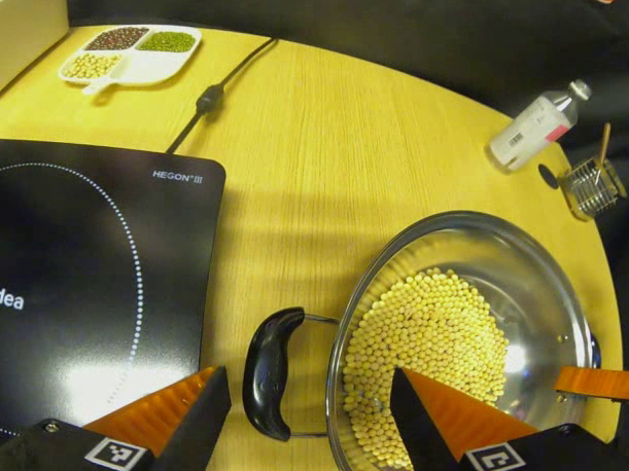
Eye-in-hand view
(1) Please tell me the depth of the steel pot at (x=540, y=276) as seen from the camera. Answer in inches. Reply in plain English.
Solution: Seen from the camera, the steel pot at (x=540, y=276) lies at a depth of 10.1 inches.
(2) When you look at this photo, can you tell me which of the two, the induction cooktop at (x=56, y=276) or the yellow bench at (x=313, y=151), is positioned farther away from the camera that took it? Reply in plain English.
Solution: Comparing how far the induction cooktop at (x=56, y=276) and the yellow bench at (x=313, y=151) are from the camera, the farther is the yellow bench.
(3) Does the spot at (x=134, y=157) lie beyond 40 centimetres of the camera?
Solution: nope
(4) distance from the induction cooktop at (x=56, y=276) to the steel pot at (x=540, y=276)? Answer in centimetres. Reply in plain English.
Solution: Measured point to point, the induction cooktop at (x=56, y=276) and the steel pot at (x=540, y=276) are 38.1 centimetres apart.
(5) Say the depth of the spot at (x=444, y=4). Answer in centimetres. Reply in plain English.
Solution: Looking through the camera, the spot at (x=444, y=4) is about 30.8 centimetres away.
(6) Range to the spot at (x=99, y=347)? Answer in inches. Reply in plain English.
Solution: The distance between the lens and the spot at (x=99, y=347) is 5.4 inches.
